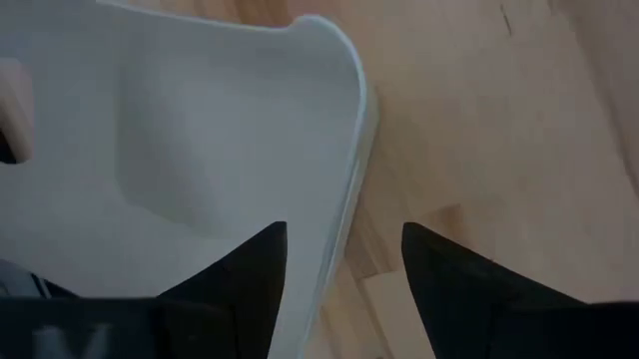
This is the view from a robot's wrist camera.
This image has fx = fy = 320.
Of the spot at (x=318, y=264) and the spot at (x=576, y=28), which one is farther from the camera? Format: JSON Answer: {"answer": "spot at (x=318, y=264)"}
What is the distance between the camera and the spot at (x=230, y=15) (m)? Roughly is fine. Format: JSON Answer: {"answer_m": 0.19}
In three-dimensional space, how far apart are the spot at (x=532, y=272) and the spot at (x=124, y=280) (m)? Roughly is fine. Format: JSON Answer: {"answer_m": 0.26}
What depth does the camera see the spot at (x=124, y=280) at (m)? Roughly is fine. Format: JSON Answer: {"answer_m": 0.24}
